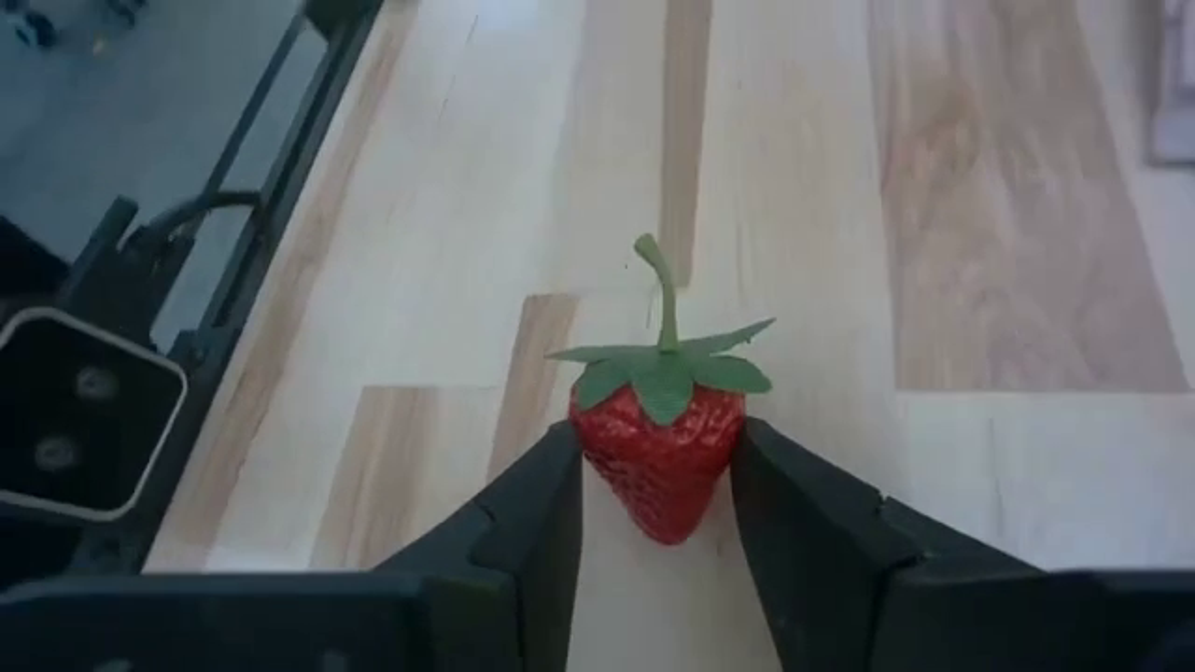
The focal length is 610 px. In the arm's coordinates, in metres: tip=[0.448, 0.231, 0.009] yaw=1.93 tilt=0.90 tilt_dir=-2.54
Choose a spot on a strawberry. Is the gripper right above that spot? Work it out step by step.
Strawberry: pixel (658, 439)
Going straight down, the gripper lands at: (659, 442)
Gap right in the image: about 0.003 m
Gap up in the image: about -0.004 m
Image right, in the arm's axes = (cos(yaw), sin(yaw)) = (cos(1.93), sin(1.93)) = (-0.352, 0.936)
Image up, in the arm's axes = (-sin(yaw), cos(yaw)) = (-0.936, -0.352)
Move = gap right * image right + gap up * image up = 0.003 * (-0.352, 0.936) + (-0.004) * (-0.936, -0.352) = (0.003, 0.004) m
New position = tip + move = (0.448, 0.231) + (0.003, 0.004) = (0.451, 0.235) m
Distance to move = sqrt(0.003^2 + 0.004^2) = 0.005 m
Lined up (within 0.02 m)? 0.005 < 0.02, so yes
